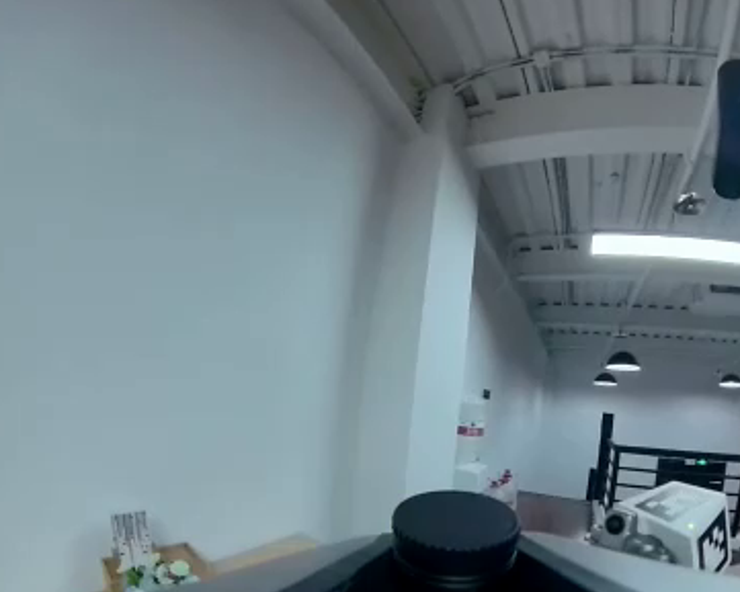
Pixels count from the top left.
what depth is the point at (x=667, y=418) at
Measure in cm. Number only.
313.6
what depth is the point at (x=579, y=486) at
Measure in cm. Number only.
342.8
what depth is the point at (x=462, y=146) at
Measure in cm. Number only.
165.0
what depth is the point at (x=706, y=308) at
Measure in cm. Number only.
227.0
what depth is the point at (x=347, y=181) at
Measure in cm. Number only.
128.1
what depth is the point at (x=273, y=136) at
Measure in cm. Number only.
100.2
